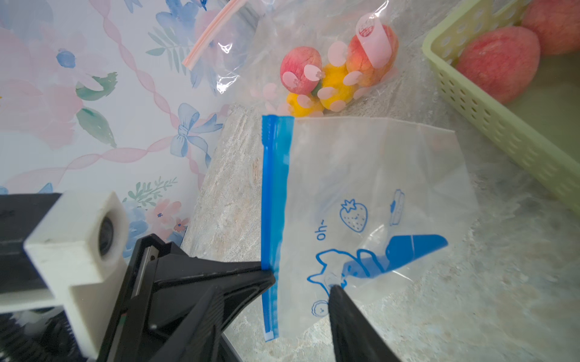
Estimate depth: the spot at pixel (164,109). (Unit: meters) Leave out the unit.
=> 0.538
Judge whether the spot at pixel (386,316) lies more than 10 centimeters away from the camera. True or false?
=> true
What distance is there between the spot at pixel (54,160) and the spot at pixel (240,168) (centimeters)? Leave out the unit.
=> 38.3
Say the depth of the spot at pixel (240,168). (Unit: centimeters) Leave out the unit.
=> 48.9
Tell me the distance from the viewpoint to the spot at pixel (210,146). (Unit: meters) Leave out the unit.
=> 0.649
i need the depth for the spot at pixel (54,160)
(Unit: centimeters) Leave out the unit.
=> 42.3
